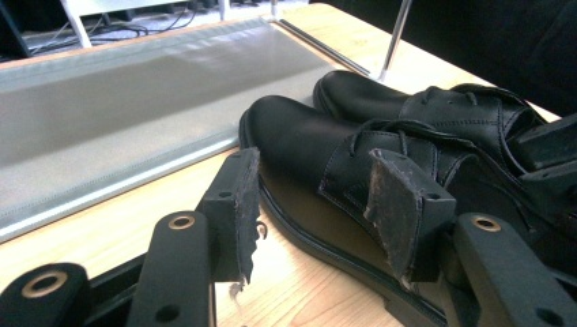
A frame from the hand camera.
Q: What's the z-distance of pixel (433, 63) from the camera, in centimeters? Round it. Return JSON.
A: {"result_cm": 46}
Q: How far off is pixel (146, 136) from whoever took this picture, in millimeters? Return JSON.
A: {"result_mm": 304}
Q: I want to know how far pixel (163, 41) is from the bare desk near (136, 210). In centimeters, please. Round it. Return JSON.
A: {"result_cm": 31}
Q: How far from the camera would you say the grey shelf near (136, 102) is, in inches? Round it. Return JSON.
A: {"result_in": 13}
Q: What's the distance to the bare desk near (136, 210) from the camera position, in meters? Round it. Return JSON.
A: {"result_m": 0.24}
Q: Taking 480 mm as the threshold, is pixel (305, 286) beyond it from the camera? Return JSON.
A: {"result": false}
